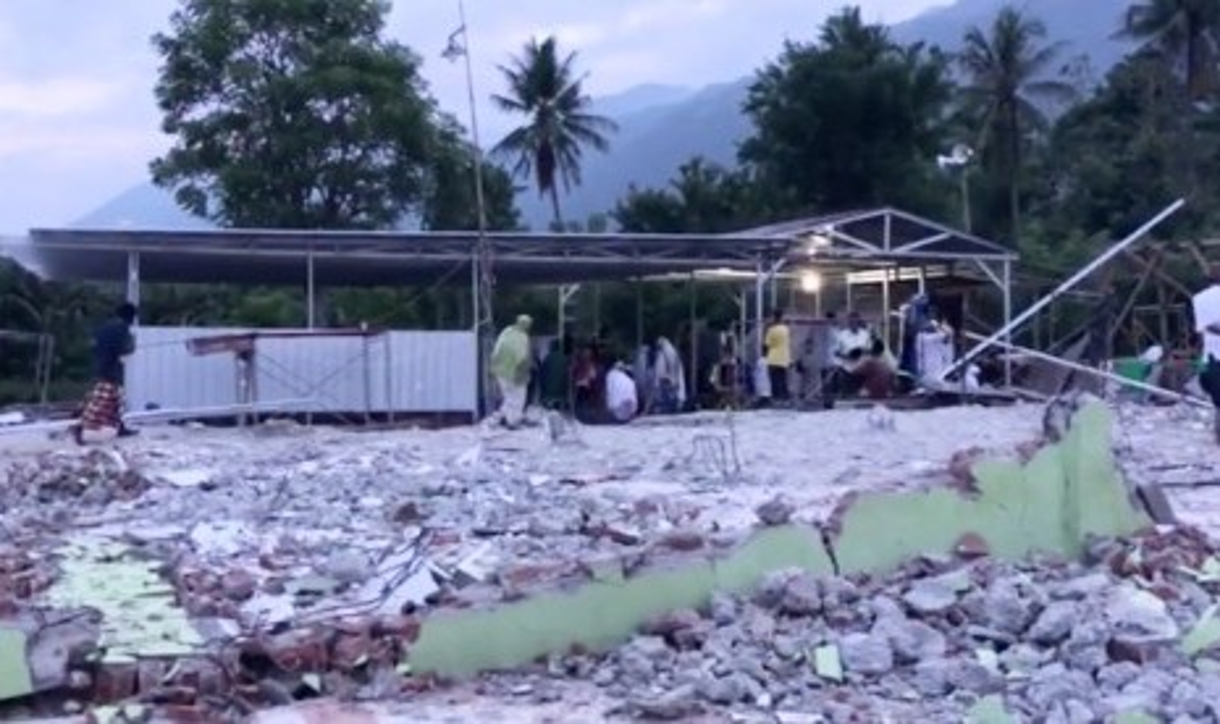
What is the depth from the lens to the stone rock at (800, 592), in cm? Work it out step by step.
Edges: (777, 594), (823, 594)
True size across the line of sight ≈ 19.4 cm
Apparent size = 823 - 777 = 46 px
Focal length ≈ 2190 px
Depth = focal length × true size / apparent size = 2190 × 19.4 / 46 = 923.6 cm
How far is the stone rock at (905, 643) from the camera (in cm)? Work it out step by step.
Edges: (873, 631), (945, 639)
True size across the line of sight ≈ 29.2 cm
Apparent size = √((945 - 873)² + (639 - 631)²) = 72 px
Depth = focal length × true size / apparent size = 2190 × 29.2 / 72 = 888.2 cm
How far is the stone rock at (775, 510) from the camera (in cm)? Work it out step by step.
Edges: (759, 522), (793, 505)
True size across the line of sight ≈ 17.5 cm
Apparent size = √((793 - 759)² + (522 - 505)²) = 38 px
Depth = focal length × true size / apparent size = 2190 × 17.5 / 38 = 1008.6 cm
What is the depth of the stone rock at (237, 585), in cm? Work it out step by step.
Edges: (222, 584), (257, 584)
True size across the line of sight ≈ 15.8 cm
Apparent size = 257 - 222 = 35 px
Depth = focal length × true size / apparent size = 2190 × 15.8 / 35 = 988.6 cm
